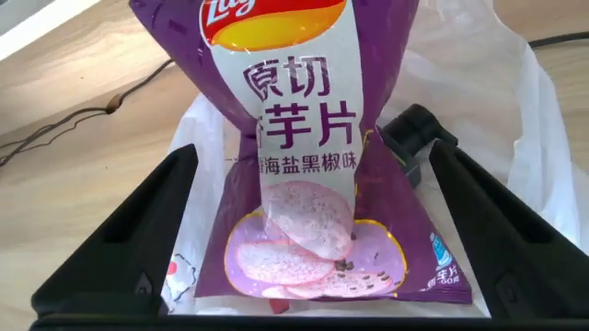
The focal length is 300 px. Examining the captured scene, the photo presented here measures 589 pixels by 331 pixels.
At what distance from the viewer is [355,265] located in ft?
0.435

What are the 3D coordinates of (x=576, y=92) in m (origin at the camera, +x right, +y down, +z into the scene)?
(0.219, -0.056, 0.230)

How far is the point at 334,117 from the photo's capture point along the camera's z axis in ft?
0.361

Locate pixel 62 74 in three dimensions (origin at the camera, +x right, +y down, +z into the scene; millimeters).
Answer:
(-394, -157, 510)

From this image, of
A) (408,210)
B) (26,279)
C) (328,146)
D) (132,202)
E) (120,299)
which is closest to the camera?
(120,299)

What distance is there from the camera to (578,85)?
0.232 m

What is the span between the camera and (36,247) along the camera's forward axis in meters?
0.400

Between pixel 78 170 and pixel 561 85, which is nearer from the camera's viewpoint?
pixel 561 85

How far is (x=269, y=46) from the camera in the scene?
0.107 meters

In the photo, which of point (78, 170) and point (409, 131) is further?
point (78, 170)

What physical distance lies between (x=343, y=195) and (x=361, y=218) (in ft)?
0.079

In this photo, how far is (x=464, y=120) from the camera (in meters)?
0.239

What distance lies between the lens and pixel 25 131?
2.093 feet

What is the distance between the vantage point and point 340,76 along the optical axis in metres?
0.108

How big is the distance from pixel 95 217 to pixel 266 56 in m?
0.385

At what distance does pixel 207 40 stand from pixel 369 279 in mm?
123

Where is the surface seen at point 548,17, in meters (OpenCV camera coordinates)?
(0.236, -0.136, 0.275)

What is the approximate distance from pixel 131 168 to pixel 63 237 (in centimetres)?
12.0

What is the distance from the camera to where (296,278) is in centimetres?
13.3

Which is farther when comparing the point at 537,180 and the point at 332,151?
the point at 537,180

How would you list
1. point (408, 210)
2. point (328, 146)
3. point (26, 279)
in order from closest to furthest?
point (328, 146)
point (408, 210)
point (26, 279)

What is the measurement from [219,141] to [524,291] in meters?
0.199

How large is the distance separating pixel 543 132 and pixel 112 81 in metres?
0.580
